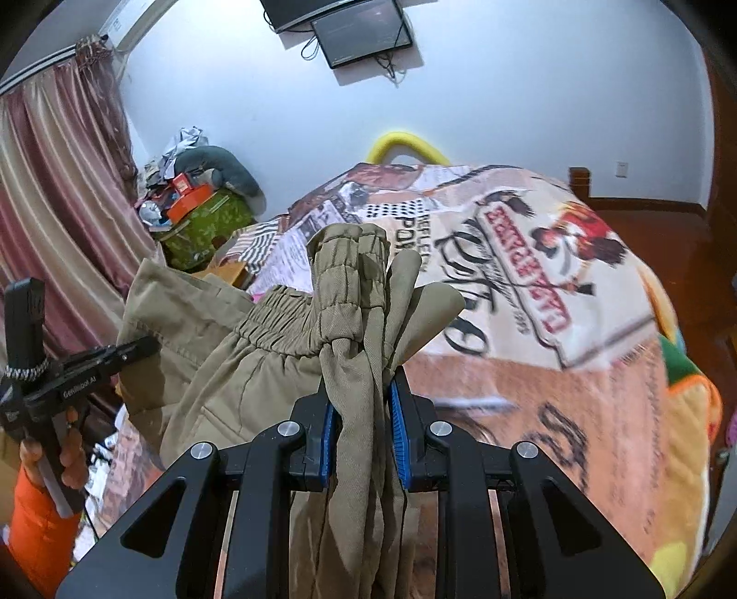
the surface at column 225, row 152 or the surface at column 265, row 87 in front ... surface at column 265, row 87
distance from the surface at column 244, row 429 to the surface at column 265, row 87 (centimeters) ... 161.6
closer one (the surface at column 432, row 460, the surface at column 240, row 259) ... surface at column 432, row 460
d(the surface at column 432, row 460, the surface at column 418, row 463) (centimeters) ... 0.4
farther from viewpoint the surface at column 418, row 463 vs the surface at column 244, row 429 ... surface at column 244, row 429
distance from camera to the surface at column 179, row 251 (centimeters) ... 146.6
